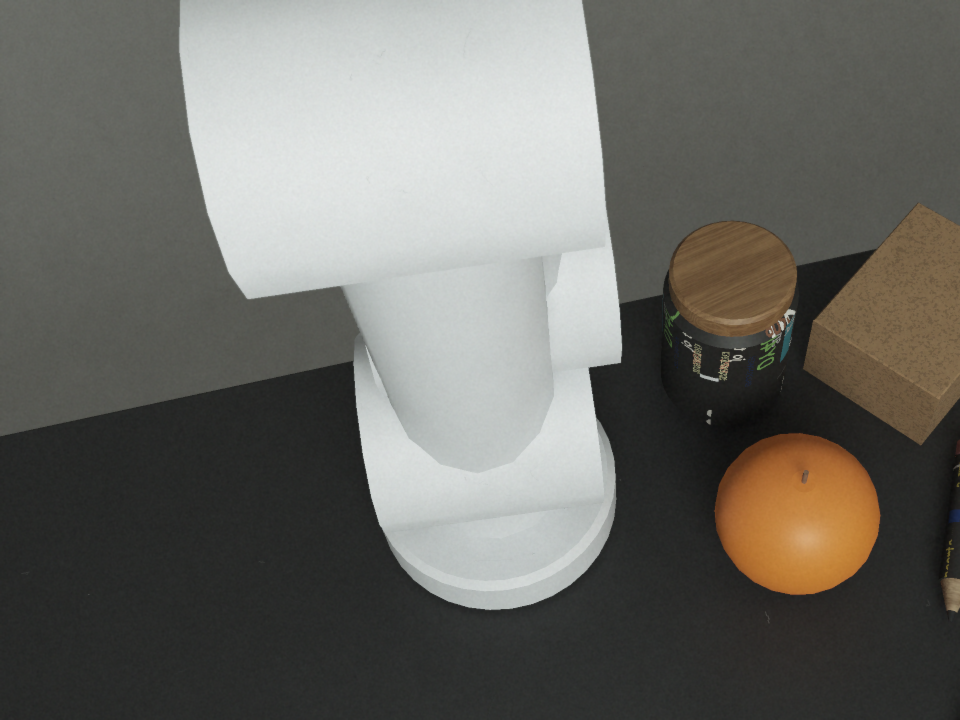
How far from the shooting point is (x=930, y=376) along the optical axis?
27.31 inches

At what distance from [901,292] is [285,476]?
1.160 ft

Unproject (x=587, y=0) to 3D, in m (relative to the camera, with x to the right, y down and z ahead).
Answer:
(0.154, -0.515, 1.928)

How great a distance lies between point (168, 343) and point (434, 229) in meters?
1.381

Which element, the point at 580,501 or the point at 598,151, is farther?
the point at 580,501

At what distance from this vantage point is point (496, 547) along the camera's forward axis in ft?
2.262

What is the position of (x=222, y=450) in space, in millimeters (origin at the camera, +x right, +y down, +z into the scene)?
(-148, 52, 775)

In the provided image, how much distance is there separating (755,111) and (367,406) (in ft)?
4.270

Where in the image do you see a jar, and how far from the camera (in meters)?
[727, 322], 0.659 meters

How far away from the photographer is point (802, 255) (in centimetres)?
167.0

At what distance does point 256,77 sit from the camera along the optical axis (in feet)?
1.162

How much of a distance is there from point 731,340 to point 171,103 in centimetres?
140.3

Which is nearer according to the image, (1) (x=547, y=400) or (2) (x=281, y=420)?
(1) (x=547, y=400)

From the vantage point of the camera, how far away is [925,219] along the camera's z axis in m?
0.743

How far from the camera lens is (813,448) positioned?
66.1 cm

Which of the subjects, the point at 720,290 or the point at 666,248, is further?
the point at 666,248

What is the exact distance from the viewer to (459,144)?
1.169ft

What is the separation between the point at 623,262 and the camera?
1.692 metres
